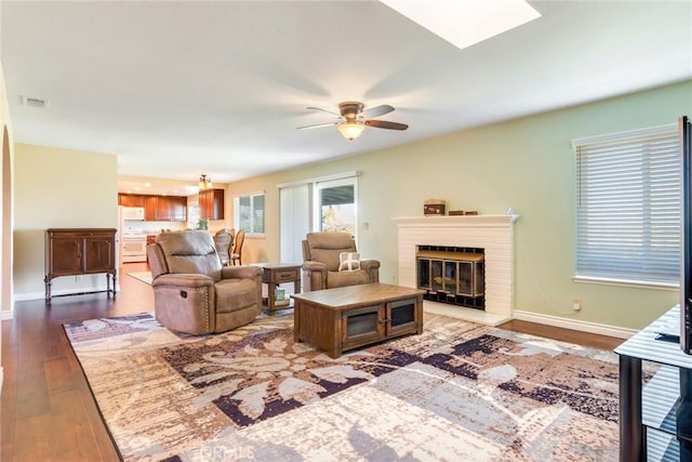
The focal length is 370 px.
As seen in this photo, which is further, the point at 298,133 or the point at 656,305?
the point at 298,133

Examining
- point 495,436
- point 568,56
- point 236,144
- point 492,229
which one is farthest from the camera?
point 236,144

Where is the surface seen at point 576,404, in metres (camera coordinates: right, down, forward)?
(1.39, 1.04, 2.25)

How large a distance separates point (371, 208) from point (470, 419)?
4.50m

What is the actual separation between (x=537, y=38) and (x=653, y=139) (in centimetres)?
189

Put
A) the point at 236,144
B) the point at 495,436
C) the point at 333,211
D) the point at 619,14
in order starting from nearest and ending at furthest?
the point at 495,436, the point at 619,14, the point at 236,144, the point at 333,211

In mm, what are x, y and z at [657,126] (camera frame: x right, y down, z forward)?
(2855, -960, 3410)

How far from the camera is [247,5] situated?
6.95 feet

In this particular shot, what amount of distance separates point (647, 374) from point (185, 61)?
3.99 meters

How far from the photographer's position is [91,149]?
5922mm

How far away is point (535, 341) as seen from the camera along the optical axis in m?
3.49

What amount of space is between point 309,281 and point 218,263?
112 centimetres

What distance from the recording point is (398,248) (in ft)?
18.9

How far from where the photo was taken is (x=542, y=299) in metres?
4.21

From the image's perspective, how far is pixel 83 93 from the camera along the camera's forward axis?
345 cm

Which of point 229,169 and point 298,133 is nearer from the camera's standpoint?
point 298,133

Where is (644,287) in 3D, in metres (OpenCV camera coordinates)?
(2.80, 0.53, 3.49)

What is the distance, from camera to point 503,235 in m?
4.47

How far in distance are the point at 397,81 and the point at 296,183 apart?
4.81m

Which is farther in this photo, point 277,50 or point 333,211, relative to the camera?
point 333,211

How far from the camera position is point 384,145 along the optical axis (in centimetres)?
582

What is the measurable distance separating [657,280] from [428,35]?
3.09 meters

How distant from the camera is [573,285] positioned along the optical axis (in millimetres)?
3969
